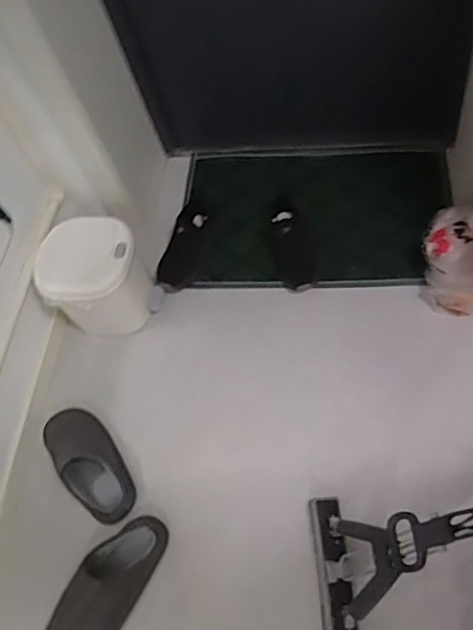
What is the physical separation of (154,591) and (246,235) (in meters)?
0.88

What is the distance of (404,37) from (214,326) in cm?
88.6

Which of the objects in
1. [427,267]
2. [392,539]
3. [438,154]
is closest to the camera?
[392,539]

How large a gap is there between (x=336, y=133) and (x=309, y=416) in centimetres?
86.0

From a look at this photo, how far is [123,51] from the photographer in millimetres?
1482

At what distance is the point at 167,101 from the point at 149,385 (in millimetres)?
796

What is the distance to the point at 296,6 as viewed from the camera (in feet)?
4.23

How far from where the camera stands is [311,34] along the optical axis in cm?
138.3

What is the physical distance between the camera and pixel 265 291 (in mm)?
1483

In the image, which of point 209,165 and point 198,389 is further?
point 209,165

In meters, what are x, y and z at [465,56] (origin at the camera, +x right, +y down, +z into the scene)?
(0.590, -0.670, 1.367)

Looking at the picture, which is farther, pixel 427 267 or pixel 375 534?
pixel 427 267

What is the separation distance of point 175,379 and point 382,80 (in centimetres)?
99.4

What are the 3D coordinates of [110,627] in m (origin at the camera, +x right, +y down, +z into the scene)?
(-0.236, 0.604, 1.167)

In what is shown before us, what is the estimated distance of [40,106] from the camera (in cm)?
125.2

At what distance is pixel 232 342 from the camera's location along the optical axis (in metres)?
1.52

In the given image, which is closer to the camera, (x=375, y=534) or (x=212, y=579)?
(x=375, y=534)

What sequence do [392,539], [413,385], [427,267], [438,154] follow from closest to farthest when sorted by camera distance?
[392,539] → [427,267] → [413,385] → [438,154]

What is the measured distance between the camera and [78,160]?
137.5cm

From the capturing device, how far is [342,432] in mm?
1529

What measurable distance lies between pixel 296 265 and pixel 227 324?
23.9cm

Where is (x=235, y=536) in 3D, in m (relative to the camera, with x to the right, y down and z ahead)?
(0.006, 0.558, 1.470)

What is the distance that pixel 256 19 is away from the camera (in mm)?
1353
